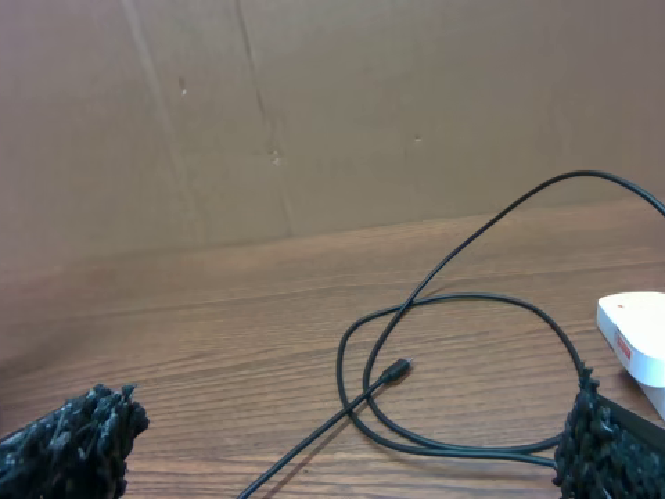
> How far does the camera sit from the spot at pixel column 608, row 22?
about 48.6 cm
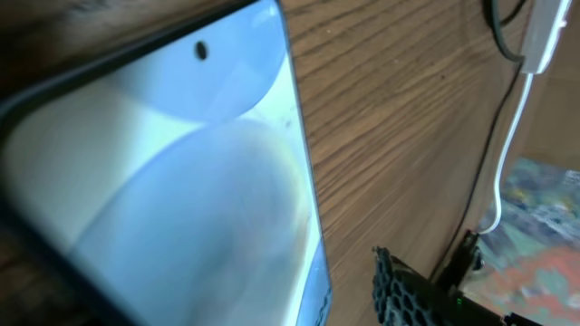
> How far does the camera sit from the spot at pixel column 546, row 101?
about 69.1 cm
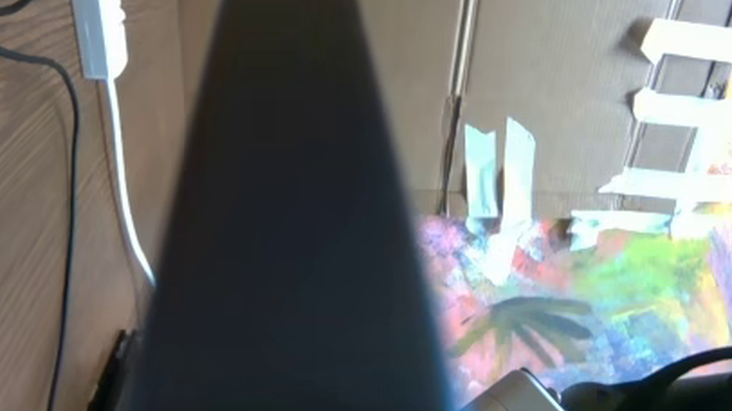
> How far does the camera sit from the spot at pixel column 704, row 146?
about 104.8 cm
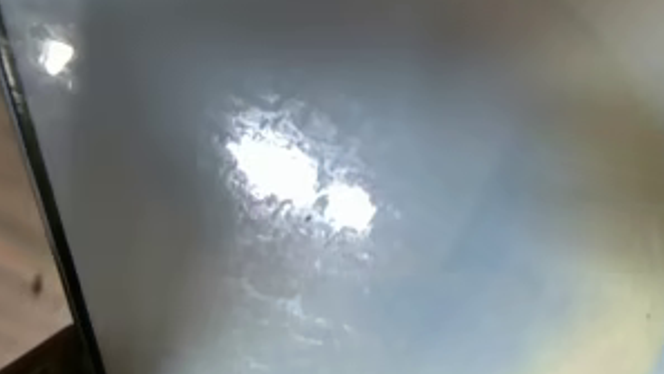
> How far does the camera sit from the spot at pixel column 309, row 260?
about 7.9 cm
